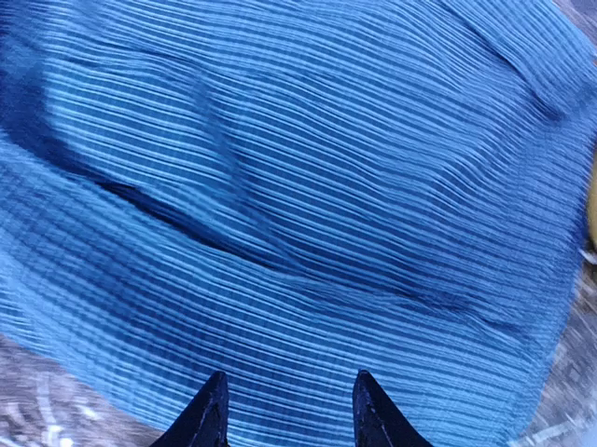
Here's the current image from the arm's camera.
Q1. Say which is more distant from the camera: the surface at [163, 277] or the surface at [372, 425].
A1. The surface at [163, 277], I'd say.

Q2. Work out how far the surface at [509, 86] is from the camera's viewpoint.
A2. Approximately 0.149 meters.

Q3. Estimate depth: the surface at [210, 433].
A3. Roughly 0.069 meters.

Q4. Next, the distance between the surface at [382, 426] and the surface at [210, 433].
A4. 0.043 meters or so.

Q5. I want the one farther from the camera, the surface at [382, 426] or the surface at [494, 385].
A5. That would be the surface at [494, 385].

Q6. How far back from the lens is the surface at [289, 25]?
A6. 0.146 meters, roughly.

